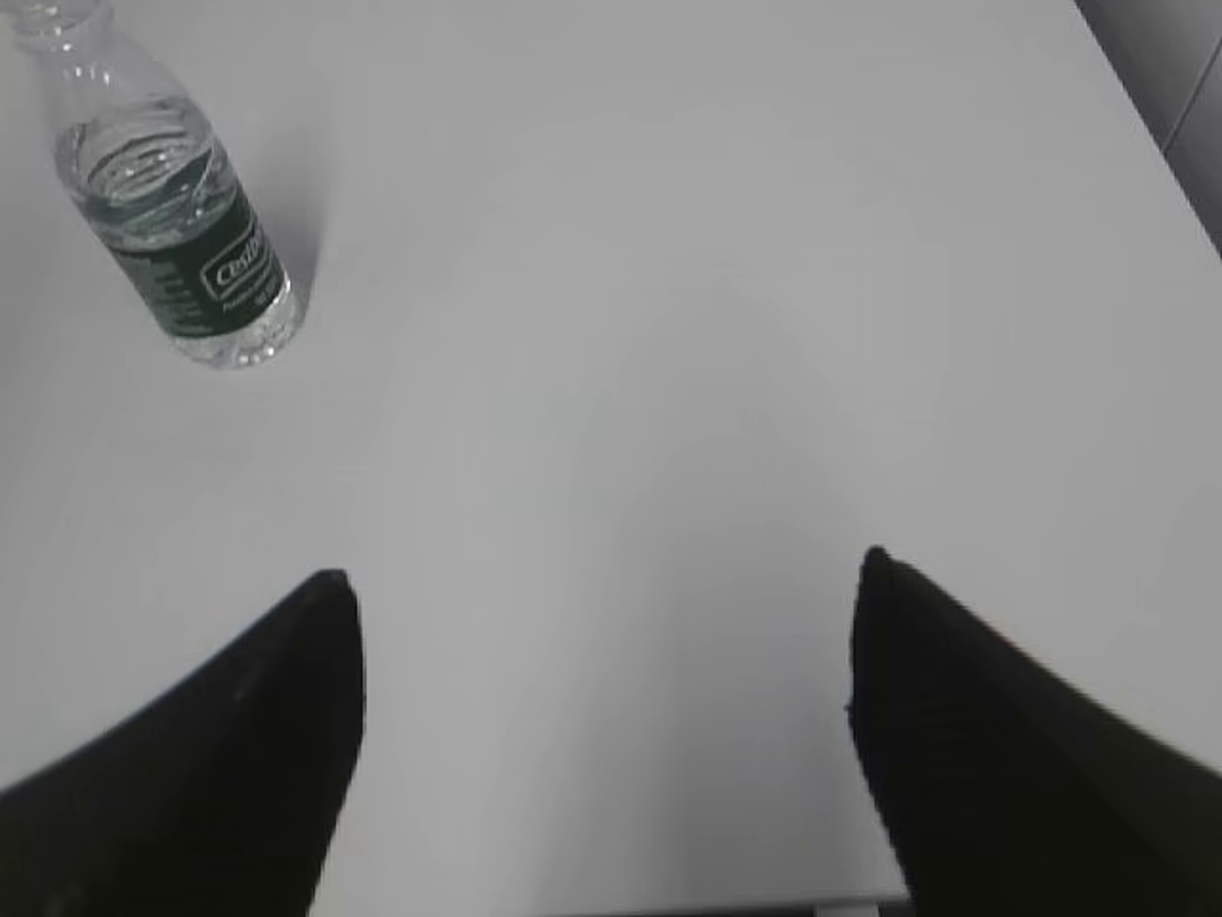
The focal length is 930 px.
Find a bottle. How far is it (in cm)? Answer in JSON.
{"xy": [174, 213], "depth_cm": 36.3}
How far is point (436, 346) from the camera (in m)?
0.439
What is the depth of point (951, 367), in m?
0.413
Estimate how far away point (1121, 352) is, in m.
0.412
